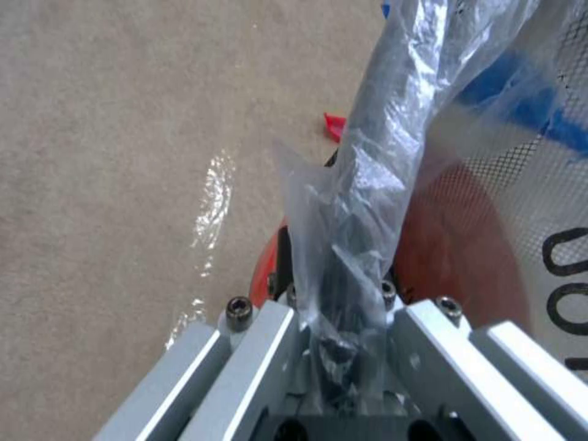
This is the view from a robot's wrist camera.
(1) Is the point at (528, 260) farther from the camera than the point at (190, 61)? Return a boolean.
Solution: False
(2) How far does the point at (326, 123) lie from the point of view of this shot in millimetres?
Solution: Estimated at 609 millimeters.
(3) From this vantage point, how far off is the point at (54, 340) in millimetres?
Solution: Approximately 342 millimeters.
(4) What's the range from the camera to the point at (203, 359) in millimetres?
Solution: Depth: 75 millimeters.
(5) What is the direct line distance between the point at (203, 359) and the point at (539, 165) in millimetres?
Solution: Straight line: 207 millimeters.
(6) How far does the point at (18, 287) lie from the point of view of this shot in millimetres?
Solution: I'd say 350 millimeters.
